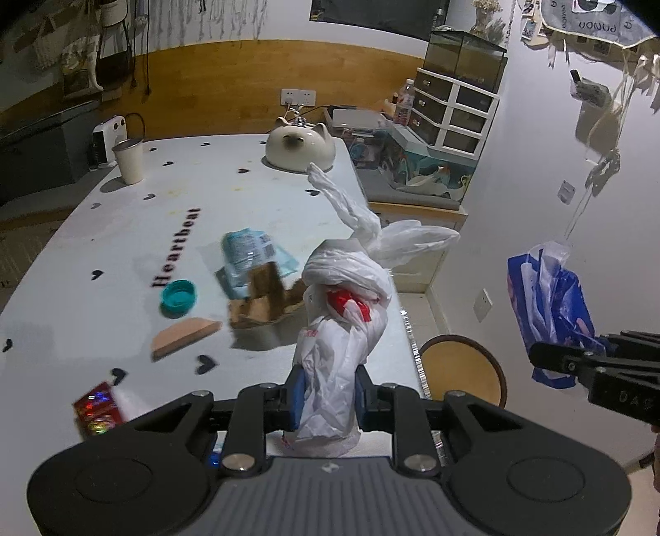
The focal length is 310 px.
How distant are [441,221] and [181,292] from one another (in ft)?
3.627

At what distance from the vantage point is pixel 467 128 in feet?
3.100

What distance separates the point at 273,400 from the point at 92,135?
1737 mm

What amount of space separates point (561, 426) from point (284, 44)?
1854 millimetres

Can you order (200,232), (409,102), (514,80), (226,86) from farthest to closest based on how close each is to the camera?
(226,86)
(409,102)
(514,80)
(200,232)

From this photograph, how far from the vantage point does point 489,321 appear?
1032 mm

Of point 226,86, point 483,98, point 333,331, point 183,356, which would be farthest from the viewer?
point 226,86

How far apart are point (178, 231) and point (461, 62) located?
3.431 ft

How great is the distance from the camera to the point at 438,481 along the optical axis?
0.178 feet

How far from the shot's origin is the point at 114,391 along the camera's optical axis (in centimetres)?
28.6

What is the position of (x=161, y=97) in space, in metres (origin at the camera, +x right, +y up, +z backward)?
(-0.882, 1.059, -1.153)

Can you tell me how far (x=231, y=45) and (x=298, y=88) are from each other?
422 millimetres

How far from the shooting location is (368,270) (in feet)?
0.495

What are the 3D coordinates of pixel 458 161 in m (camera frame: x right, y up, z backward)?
(0.504, 0.551, -1.047)

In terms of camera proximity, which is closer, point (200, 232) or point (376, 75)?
point (200, 232)

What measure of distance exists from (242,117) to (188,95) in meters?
0.326

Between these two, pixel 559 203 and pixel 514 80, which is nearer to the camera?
pixel 559 203

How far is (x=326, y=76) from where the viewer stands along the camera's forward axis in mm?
1216

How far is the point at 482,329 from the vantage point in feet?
3.530

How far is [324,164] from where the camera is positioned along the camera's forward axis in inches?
27.45

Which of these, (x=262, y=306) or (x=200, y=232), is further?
(x=200, y=232)

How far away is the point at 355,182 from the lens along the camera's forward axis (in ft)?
2.274

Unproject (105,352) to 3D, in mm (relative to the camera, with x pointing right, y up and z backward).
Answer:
(-293, -68, -318)
